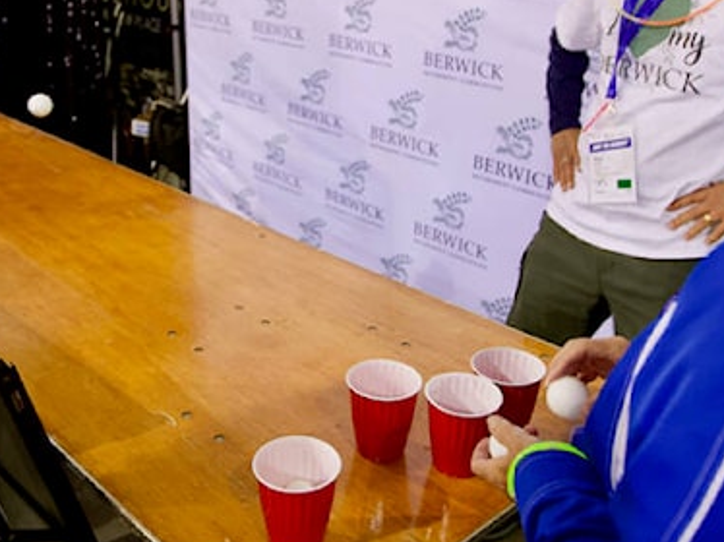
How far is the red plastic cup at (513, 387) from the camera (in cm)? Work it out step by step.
Edges: (513, 346), (513, 424)
Actual size: about 11.5 cm
Apparent size = 424 - 346 = 78 px
Focal length: about 820 px
Depth = focal length * actual size / apparent size = 820 * 11.5 / 78 = 120.9 cm
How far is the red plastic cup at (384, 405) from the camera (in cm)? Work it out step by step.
Edges: (384, 357), (384, 466)
Actual size: about 15.6 cm
Apparent size = 466 - 357 = 109 px
Depth = focal length * actual size / apparent size = 820 * 15.6 / 109 = 117.4 cm
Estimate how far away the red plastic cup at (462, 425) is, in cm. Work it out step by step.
Edges: (462, 372), (462, 478)
Actual size: about 15.0 cm
Apparent size = 478 - 372 = 106 px
Depth = focal length * actual size / apparent size = 820 * 15.0 / 106 = 116.0 cm
